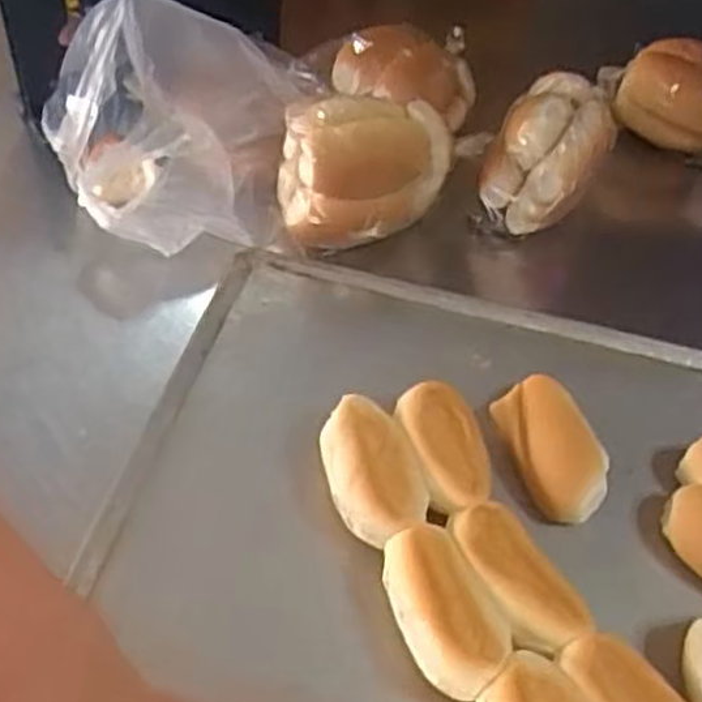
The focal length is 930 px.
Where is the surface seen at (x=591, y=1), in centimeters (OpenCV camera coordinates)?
(29.9, -43.4, 113.7)

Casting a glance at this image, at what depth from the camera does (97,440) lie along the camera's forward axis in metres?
0.529

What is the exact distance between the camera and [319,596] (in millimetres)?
487

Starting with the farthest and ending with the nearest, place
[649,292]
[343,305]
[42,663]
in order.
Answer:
[649,292]
[343,305]
[42,663]

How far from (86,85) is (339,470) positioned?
1.060 feet

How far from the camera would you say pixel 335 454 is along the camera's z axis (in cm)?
49.4

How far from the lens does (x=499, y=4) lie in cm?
107.4

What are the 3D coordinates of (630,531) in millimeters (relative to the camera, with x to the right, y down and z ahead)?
(156, 101, 519)

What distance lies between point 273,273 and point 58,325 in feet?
0.450

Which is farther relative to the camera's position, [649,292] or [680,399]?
[649,292]

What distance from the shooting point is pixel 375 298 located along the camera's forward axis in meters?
0.607

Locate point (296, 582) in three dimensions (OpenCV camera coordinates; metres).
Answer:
(-0.028, 0.120, 0.491)

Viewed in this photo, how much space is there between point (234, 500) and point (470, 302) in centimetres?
20.3

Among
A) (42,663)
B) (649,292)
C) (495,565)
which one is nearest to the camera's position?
(42,663)

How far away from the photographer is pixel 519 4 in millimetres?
1088

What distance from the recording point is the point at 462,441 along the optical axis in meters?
0.499

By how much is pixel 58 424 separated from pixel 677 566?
0.351 m

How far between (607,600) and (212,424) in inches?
9.36

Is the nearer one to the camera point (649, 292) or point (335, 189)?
point (335, 189)

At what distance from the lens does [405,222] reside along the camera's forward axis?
631 millimetres

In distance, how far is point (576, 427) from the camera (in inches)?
20.18

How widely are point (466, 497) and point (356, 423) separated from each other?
70 mm

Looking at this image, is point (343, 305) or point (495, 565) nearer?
point (495, 565)
